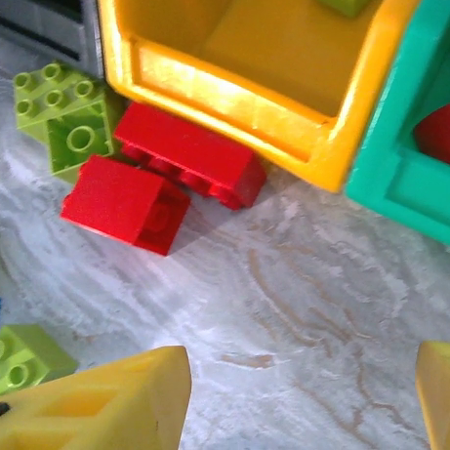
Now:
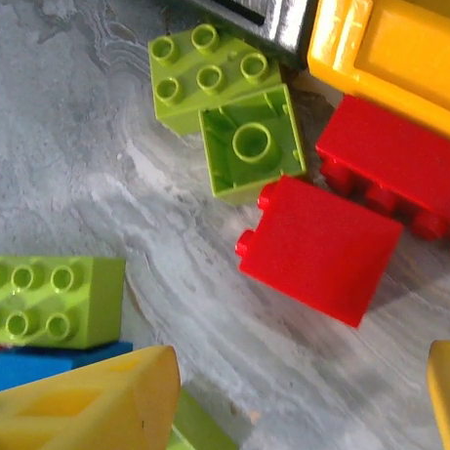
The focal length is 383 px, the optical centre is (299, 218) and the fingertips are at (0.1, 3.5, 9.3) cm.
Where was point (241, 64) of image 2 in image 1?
[75, 88]
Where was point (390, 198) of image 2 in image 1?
[163, 164]
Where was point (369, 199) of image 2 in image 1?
[150, 166]
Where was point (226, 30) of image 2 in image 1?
[68, 68]
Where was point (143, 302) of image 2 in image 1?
[11, 266]
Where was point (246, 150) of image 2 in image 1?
[77, 144]
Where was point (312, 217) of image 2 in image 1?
[109, 178]
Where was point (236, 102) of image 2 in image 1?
[71, 113]
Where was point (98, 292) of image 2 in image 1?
out of view
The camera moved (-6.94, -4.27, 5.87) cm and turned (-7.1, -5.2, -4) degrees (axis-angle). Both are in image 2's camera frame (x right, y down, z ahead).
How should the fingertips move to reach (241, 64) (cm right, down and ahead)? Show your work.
Match in image 1: (75, 88)
Lens distortion: small
Corrected for the turn = (75, 88) rotated by (7.1, 5.2, 4) degrees = (120, 26)
Shift in x = 120 - 241 = -121 px
Pixels from centre = 120 - 299 = -179 px
Depth = (focal length * move right - pixels from centre * move ahead) / shift = (383 * (-6.94) - (-179) * 5.87) / (-121) = (-2658.02 - (-1050.73)) / (-121) = -1607.29 / (-121) = 13.3 cm
Right of the camera = (x - centre x) * depth / focal length = (241 - 299) * 13.3 / 383 = -2.0 cm
Down from the camera = (y - centre y) * depth / focal length = (64 - 218) * 13.3 / 383 = -5.3 cm
From the fingertips = (right, down, depth) - fingertips = (-2.0, -5.3, 13.3) - (0.1, 3.5, 9.3) = (-2.1, -8.8, 4.0) cm
Between the fingers? no
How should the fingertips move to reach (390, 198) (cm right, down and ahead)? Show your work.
Match in image 1: (163, 164)
Lens distortion: small
Corrected for the turn = (163, 164) rotated by (7.1, 5.2, 4) degrees = (204, 108)
Shift in x = 204 - 390 = -186 px
Pixels from centre = 204 - 299 = -95 px
Depth = (focal length * move right - pixels from centre * move ahead) / shift = (383 * (-6.94) - (-95) * 5.87) / (-186) = (-2658.02 - (-557.65)) / (-186) = -2100.37 / (-186) = 11.3 cm
Right of the camera = (x - centre x) * depth / focal length = (390 - 299) * 11.3 / 383 = 2.7 cm
Down from the camera = (y - centre y) * depth / focal length = (198 - 218) * 11.3 / 383 = -0.6 cm
From the fingertips = (right, down, depth) - fingertips = (2.7, -0.6, 11.3) - (0.1, 3.5, 9.3) = (2.6, -4.1, 2.0) cm
Between the fingers? no
